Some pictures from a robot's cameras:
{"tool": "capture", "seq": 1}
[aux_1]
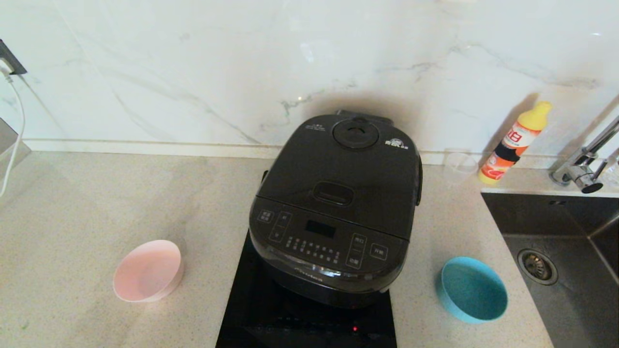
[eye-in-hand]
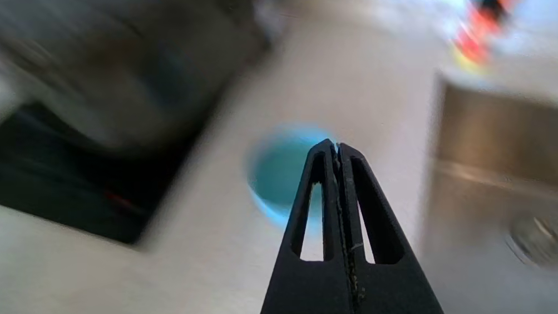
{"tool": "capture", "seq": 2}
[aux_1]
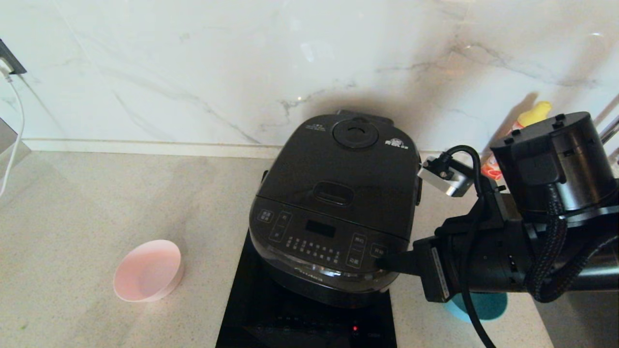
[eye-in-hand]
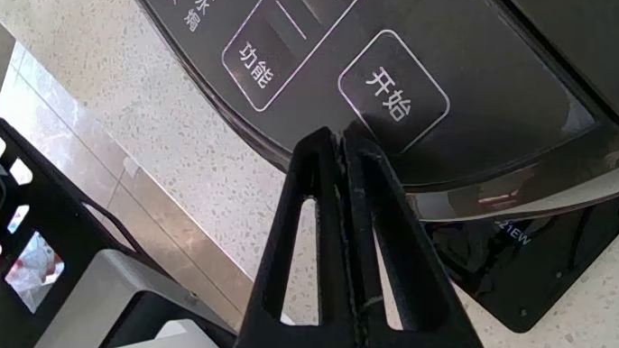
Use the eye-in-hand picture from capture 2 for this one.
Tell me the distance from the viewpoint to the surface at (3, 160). That's 21.6 inches.
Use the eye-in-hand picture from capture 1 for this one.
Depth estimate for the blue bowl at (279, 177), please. 16.7 inches, roughly.
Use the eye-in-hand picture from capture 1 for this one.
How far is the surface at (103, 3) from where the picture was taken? Maybe 14.2 inches.
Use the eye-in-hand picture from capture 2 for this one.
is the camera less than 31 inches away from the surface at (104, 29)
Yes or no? Yes
